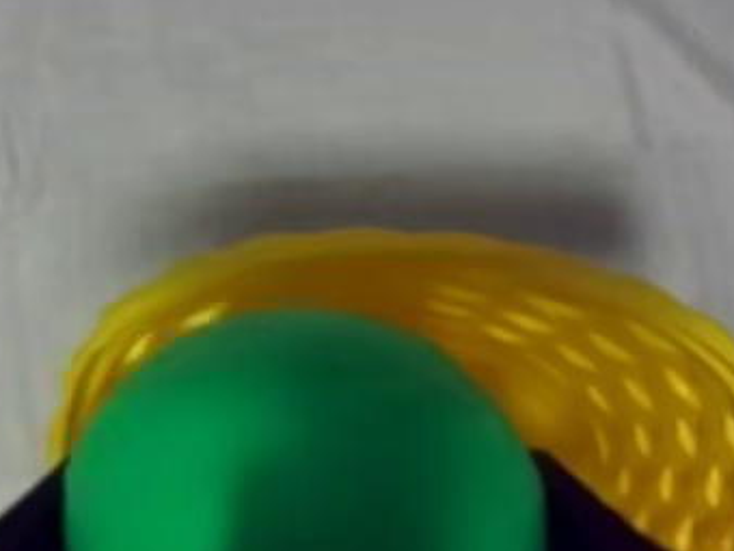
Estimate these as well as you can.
| distance camera to the point at (400, 52) (centimetres) | 29.9 |
| measured depth of the point at (672, 402) (centimetres) | 21.6 |
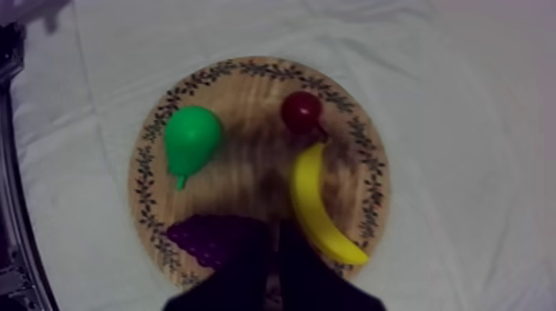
| distance camera to the grapes at (208, 237) (centimetres) | 30.3 |
| measured depth of the small red fruit at (300, 110) (centimetres) | 34.3 |
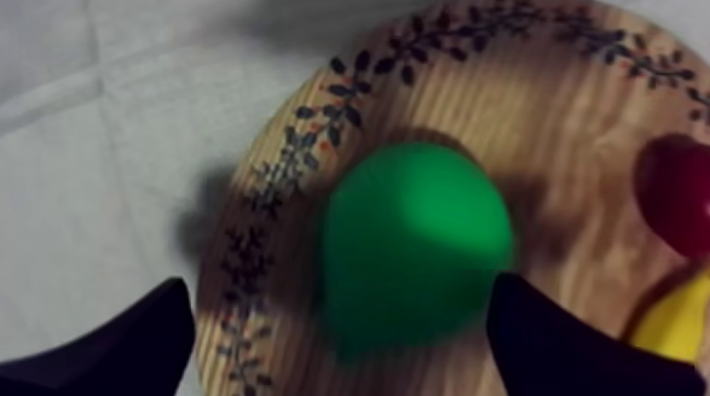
| distance camera to the grained wooden board at (543, 117) (centimetres) | 17.9 |
| measured depth of the point at (425, 215) (centimetres) | 13.6 |
